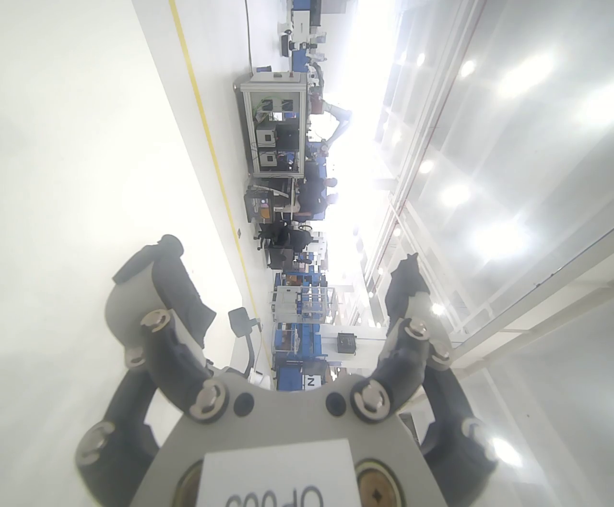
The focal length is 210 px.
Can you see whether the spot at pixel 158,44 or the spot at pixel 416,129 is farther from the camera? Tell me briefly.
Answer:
My answer is the spot at pixel 416,129.
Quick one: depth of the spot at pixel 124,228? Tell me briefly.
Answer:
Roughly 0.31 m.
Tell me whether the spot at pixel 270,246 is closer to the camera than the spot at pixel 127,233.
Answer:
no
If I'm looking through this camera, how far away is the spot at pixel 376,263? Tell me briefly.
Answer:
That's 7.12 m.
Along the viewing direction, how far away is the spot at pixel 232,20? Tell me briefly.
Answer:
That's 2.39 m.
